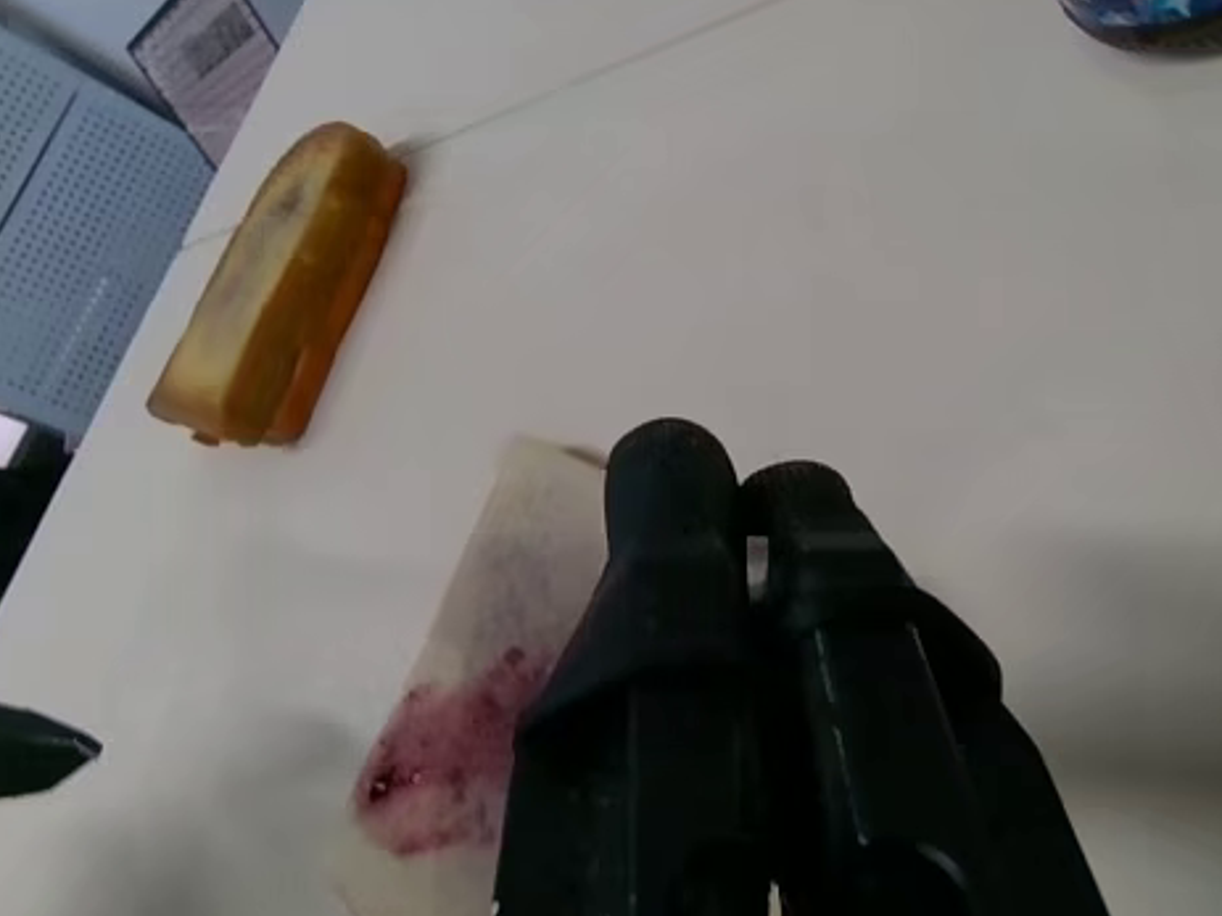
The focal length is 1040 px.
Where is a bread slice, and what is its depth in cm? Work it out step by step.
Position in the image: (246, 373)
Edges: (212, 443), (369, 134)
Span in the image = √((369 - 212)² + (443 - 134)²) = 347 px
Real span ≈ 13.8 cm
Distance = focal length × real span / span in the image = 1040 × 13.8 / 347 = 41.4 cm
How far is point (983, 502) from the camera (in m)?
0.17
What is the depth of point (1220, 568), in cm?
13.4
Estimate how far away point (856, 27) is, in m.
0.25
